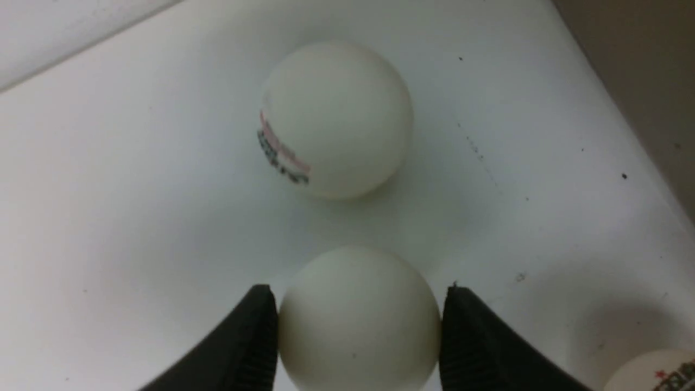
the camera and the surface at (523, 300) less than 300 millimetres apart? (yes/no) Yes.
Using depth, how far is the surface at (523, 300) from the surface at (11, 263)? 152 millimetres.
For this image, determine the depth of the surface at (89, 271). 145 millimetres.
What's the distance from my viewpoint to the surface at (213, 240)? 147 millimetres.
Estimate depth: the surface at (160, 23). 154 millimetres.
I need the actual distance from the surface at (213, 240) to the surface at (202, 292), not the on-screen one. 15 millimetres.
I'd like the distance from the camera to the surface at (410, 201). 150 millimetres.
